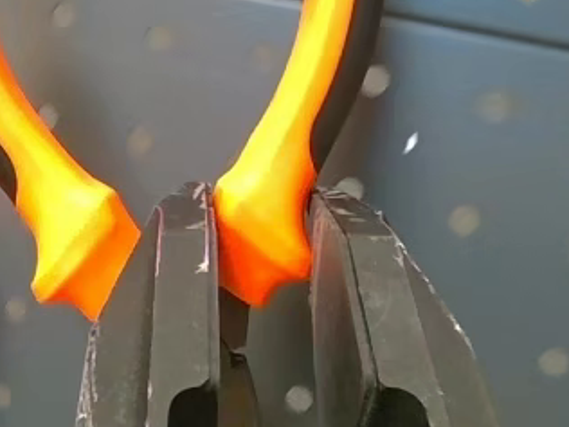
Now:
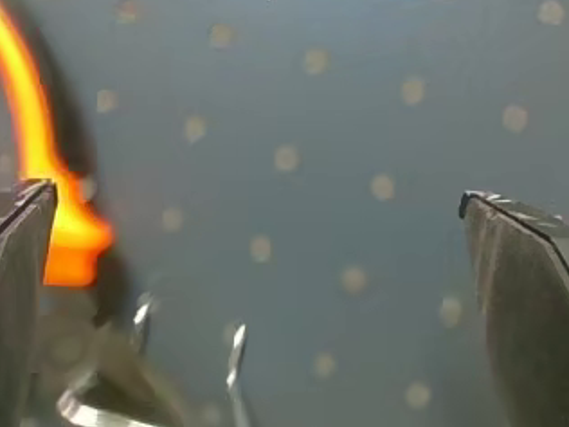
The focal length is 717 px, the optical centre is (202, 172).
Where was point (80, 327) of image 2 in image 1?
out of view
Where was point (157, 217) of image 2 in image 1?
[284, 398]
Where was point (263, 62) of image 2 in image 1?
[404, 223]
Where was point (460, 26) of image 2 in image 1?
out of view
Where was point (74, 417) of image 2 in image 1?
out of view
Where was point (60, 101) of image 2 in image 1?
hidden
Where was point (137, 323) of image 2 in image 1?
out of view
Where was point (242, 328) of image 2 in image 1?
out of view
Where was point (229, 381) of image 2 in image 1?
out of view
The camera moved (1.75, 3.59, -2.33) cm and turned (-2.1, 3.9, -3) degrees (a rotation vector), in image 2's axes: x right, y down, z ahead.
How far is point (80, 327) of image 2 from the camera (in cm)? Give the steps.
Same point in image 1: out of view, so can't triangulate
Depth ≈ 20.4 cm
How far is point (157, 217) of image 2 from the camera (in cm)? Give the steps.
Same point in image 1: (284, 398)
Lens distortion: small
Without the rotation = (284, 398) rotated by (2.1, -3.9, 3) degrees = (223, 371)
Shift in y = 371 - 217 = 154 px
Pixels from centre = 371 - 172 = 199 px
Depth = (focal length × move down - pixels from centre × move ahead) / shift = (717 × 3.59 - 199 × (-2.33)) / 154 = (2574.03 - (-463.67)) / 154 = 3037.7 / 154 = 19.7 cm
